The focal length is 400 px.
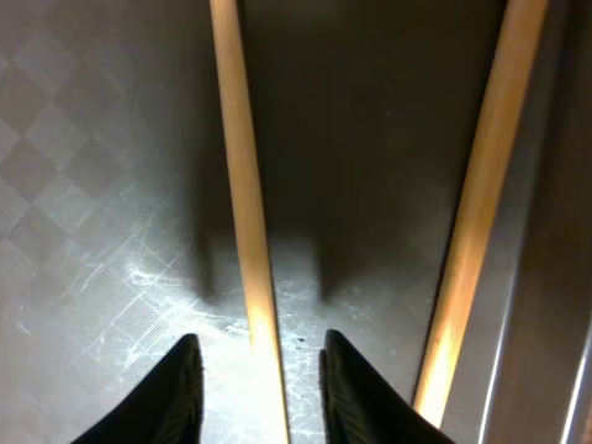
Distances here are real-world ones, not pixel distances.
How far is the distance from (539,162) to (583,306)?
0.043m

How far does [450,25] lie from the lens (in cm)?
9.7

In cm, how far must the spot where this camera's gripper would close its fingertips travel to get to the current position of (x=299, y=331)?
2.4

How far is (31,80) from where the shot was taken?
93 millimetres

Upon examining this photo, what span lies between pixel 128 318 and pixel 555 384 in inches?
4.94

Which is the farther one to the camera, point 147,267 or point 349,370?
point 147,267

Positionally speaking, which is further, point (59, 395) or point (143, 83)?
point (59, 395)

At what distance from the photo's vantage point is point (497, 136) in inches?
3.98

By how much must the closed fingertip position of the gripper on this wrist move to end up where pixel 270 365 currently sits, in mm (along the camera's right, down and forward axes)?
(3, 6, 17)

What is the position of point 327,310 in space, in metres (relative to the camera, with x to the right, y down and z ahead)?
(0.009, 0.025, 0.114)

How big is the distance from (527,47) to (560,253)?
0.054 m

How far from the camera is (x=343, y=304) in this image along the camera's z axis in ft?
0.375

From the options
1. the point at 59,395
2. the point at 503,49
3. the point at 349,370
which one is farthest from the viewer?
the point at 59,395

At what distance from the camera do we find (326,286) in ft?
0.369

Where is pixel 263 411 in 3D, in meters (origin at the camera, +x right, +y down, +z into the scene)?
(-0.010, 0.058, 0.122)

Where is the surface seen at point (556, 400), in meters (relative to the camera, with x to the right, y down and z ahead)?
(0.076, 0.053, 0.126)

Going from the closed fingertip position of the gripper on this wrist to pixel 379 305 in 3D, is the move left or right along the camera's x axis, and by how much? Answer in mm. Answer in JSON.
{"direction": "right", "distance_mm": 33}

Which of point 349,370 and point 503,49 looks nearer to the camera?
point 349,370

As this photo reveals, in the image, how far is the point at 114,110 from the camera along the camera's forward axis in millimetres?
96

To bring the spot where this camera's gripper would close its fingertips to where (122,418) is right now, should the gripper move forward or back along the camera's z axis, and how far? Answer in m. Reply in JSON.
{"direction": "back", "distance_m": 0.034}

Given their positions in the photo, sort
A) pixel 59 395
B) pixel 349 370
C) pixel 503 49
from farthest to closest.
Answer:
pixel 59 395 → pixel 503 49 → pixel 349 370

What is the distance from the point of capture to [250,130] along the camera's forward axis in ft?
0.315

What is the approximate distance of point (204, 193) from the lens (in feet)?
0.339

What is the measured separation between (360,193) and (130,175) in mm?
60

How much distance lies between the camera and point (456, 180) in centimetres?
10.7

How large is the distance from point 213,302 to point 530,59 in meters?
0.099
